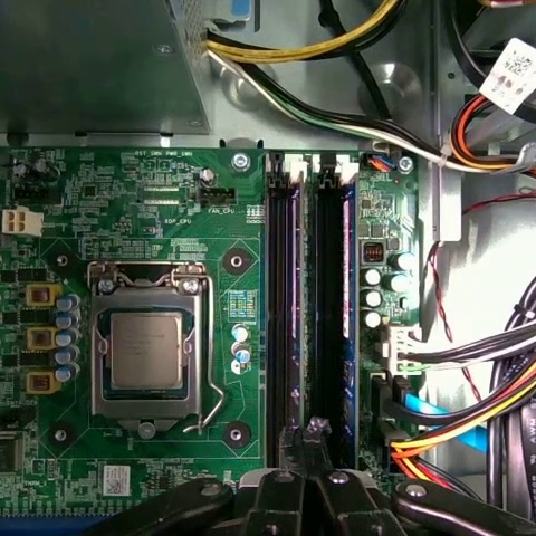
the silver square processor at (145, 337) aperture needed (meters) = 0.029
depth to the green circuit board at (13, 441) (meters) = 0.187
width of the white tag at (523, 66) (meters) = 0.013
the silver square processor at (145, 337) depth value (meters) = 0.186
